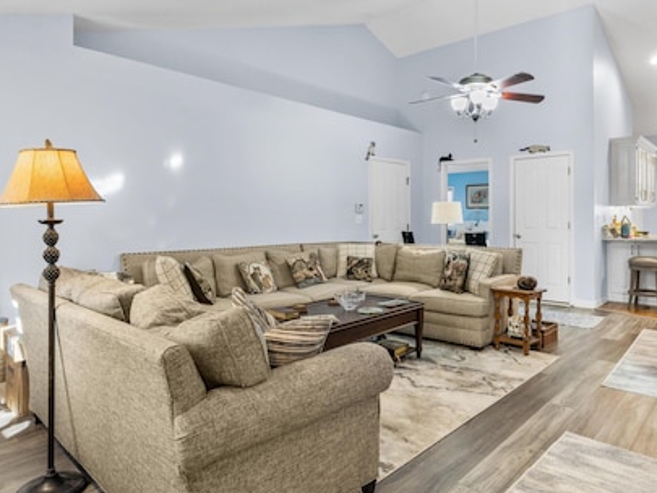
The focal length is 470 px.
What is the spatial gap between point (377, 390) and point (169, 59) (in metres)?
4.45

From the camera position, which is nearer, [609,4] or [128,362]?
[128,362]

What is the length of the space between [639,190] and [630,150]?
2.37ft

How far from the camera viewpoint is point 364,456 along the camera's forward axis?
206cm

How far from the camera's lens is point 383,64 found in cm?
784

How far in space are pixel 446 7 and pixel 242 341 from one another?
6.58 metres

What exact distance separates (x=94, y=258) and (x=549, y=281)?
5.82 metres

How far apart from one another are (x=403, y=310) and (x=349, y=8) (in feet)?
12.7

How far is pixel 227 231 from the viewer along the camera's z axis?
531cm

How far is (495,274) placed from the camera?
4.61 metres

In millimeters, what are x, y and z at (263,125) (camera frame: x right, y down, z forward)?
(-761, -1457, 5574)

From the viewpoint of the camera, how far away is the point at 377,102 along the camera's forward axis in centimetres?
777

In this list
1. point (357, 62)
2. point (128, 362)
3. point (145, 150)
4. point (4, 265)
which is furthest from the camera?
point (357, 62)

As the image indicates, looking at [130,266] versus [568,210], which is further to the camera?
[568,210]

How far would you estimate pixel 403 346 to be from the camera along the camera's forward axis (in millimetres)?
4236

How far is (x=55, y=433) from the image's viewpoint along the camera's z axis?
2693 mm

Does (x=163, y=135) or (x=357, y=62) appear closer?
(x=163, y=135)

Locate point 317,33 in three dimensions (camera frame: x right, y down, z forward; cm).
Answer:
(-15, -306, 653)

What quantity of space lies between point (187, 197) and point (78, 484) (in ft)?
10.1

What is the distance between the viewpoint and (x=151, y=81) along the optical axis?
15.0ft

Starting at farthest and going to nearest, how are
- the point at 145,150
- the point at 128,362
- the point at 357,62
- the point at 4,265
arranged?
1. the point at 357,62
2. the point at 145,150
3. the point at 4,265
4. the point at 128,362

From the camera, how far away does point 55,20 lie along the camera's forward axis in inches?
154

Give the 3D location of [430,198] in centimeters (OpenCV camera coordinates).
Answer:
(181, -85, 801)
